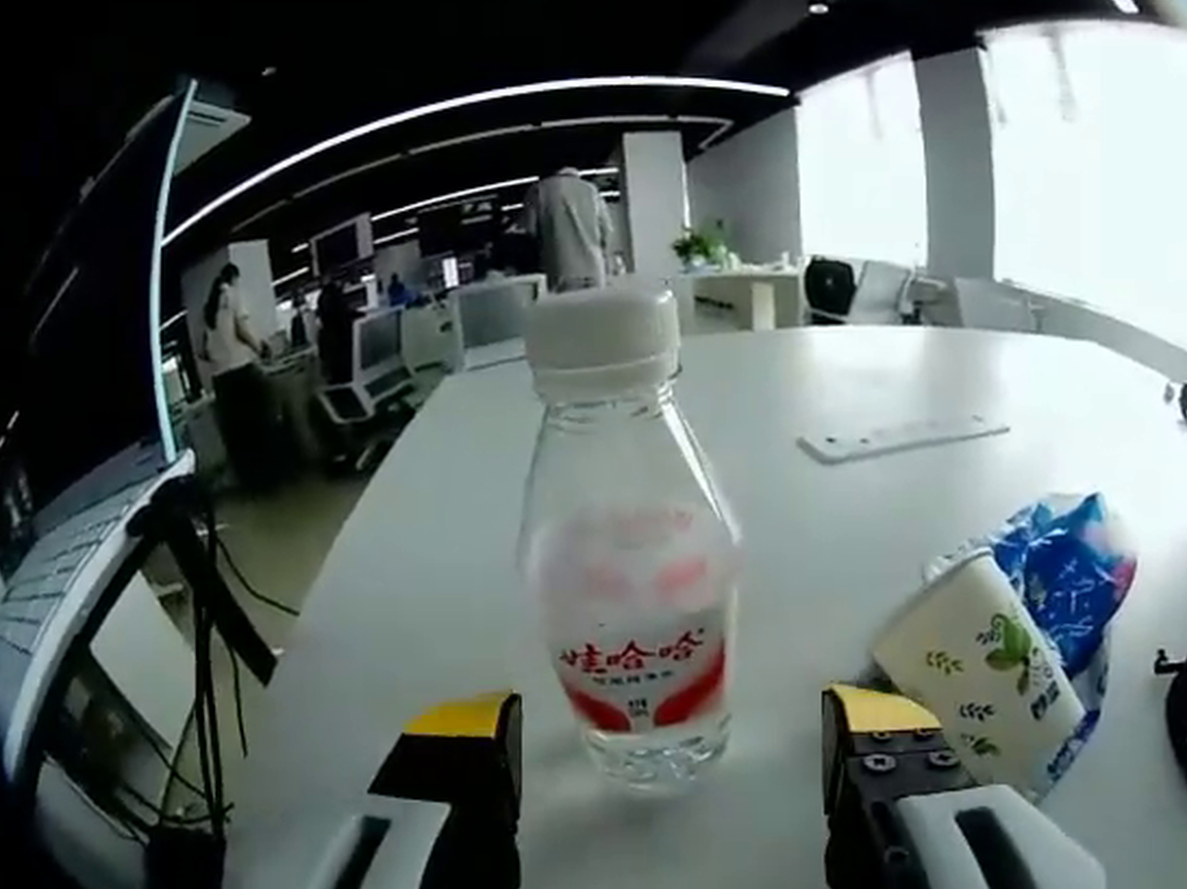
<question>Tell me the width of the bottle in the real world. Roughly is fine. Use a full sentence.</question>
<answer>From the image, the width of the bottle is estimated at 51 mm.</answer>
<question>From where the camera stands, is the bottle or the paper cup closer? Use a full sentence.</question>
<answer>The nearer to the camera, of the bottle and the paper cup, is the bottle.</answer>
<question>closer to camera: the flat strip or the table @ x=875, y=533? Use a full sentence.</question>
<answer>Looking at the flat strip and the table, what sits nearer the lens is the table.</answer>
